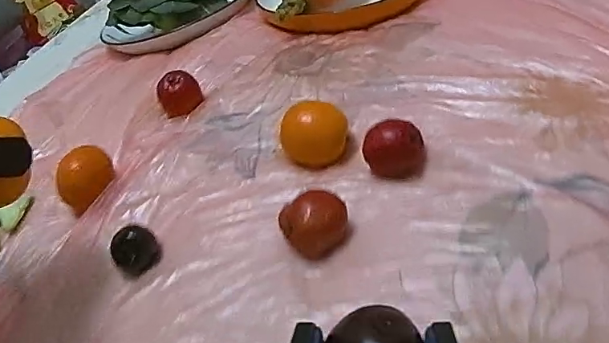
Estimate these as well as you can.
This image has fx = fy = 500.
- Which direction should a lid resting on the small orange @ column 85, row 171 be shifted in the image to cover the red fruit @ column 392, row 145 instead, right or left?
= right
- If a tool must reach the small orange @ column 85, row 171 from the side facing the red fruit @ column 392, row 145, is that right or left, from the camera's view?
= right
